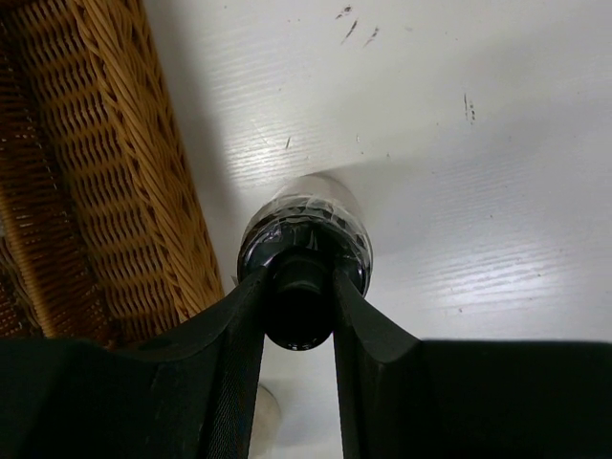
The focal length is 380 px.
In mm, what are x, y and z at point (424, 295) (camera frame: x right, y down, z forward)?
(79, 50, 269)

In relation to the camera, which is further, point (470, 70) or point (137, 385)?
point (470, 70)

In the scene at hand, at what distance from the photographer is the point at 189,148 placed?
0.264 m

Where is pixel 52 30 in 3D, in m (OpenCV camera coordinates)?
(-0.176, -0.132, 0.249)

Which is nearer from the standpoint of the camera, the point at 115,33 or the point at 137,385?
the point at 137,385

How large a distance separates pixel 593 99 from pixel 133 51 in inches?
10.97

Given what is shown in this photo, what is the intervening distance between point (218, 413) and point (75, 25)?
0.280 metres

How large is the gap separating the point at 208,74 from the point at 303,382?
24.1 cm

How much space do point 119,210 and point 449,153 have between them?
9.25 inches

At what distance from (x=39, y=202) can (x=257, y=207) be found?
0.146 metres

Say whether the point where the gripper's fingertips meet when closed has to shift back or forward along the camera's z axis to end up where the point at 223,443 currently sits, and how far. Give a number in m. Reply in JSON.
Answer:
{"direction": "back", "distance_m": 0.070}

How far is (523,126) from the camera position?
234 millimetres

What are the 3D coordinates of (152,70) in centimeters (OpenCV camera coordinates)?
(-10.3, -10.0, 23.8)

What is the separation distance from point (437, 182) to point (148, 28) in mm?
215

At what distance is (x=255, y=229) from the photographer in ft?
0.538

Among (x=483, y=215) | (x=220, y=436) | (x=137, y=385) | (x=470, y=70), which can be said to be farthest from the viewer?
(x=483, y=215)

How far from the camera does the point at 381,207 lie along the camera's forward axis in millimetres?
257

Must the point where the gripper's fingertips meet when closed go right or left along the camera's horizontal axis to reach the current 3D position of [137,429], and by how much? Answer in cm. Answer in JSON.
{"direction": "left", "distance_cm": 1.6}

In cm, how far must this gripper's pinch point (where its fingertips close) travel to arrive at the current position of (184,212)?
12.9

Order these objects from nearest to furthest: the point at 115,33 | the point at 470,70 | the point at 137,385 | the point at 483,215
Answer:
the point at 137,385 < the point at 115,33 < the point at 470,70 < the point at 483,215

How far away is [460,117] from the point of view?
0.237 meters

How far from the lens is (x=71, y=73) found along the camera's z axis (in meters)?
0.254

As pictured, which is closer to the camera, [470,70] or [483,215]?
[470,70]

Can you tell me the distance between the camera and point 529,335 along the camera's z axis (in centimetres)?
26.7

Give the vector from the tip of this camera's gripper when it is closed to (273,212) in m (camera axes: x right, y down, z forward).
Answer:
(-0.012, -0.025, 0.016)

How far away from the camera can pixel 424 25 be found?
0.227 meters

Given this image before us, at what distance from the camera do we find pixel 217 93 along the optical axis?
0.826ft
